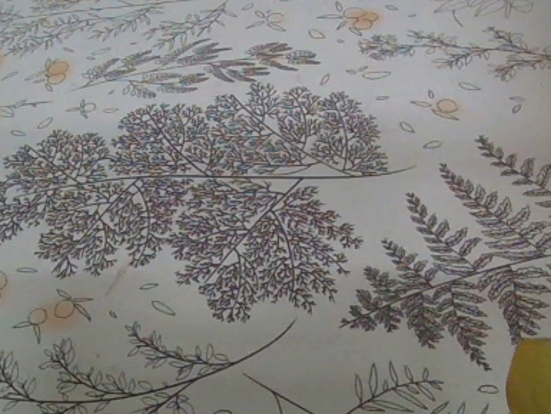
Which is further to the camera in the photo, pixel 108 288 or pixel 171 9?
pixel 171 9

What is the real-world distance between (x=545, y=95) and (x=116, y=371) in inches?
7.23

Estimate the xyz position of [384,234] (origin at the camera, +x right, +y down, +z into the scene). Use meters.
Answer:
(0.035, 0.009, 0.187)

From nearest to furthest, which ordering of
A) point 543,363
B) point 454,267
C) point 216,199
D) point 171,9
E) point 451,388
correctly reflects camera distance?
point 543,363
point 451,388
point 454,267
point 216,199
point 171,9

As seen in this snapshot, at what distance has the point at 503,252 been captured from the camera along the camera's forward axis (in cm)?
18.0

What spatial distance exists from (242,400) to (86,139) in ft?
0.412

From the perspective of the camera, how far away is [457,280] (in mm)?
176

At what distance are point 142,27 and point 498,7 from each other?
167 millimetres

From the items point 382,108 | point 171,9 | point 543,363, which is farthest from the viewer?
point 171,9

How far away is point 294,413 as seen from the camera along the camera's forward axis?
15.5 centimetres

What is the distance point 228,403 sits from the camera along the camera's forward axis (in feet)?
0.516

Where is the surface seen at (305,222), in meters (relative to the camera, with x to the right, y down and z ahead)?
(0.010, 0.005, 0.192)

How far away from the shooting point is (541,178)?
19.6 centimetres

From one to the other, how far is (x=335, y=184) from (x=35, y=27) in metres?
0.188

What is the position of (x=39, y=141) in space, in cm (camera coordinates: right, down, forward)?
(-10.0, -2.8, 22.6)

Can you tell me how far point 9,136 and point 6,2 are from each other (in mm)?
116

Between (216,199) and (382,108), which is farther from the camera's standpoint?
(382,108)

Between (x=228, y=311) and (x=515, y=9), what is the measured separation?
18.7cm

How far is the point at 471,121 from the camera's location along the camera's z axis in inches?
8.44

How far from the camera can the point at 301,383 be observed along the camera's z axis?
16.0 centimetres

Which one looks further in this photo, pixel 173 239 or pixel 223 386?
pixel 173 239

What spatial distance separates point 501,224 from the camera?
0.612 feet

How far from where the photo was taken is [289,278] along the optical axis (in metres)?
0.180
